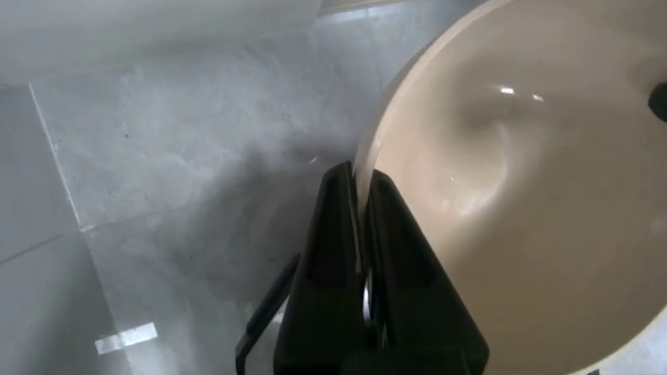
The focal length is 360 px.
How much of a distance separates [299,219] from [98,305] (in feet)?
1.25

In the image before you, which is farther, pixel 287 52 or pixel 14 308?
pixel 287 52

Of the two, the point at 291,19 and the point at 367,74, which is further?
the point at 367,74

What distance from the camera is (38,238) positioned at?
0.51 meters

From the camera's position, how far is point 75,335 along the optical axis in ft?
1.78

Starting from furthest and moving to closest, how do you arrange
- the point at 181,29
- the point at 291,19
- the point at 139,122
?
the point at 139,122
the point at 291,19
the point at 181,29

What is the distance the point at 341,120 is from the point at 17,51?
45.3 cm

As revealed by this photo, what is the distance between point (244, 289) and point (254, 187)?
0.20m

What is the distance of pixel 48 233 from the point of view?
1.753 ft

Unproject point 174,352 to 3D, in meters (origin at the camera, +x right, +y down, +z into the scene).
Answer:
(-0.307, 0.317, 0.681)

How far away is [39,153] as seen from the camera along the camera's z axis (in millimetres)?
561

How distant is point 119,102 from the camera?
601 mm

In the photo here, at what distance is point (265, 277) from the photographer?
27.06 inches

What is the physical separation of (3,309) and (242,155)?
382 millimetres

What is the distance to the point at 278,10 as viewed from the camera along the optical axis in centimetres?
41.7

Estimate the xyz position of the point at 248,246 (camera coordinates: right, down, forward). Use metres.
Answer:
(-0.161, 0.110, 0.674)

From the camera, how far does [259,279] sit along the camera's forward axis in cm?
68.6

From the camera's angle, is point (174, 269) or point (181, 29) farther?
point (174, 269)

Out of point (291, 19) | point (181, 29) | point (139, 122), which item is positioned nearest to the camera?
point (181, 29)

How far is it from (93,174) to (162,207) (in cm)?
12.4

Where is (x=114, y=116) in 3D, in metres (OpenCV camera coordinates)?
(-0.369, -0.119, 0.604)

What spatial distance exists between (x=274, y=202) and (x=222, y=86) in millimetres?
223

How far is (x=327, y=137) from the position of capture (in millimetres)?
670
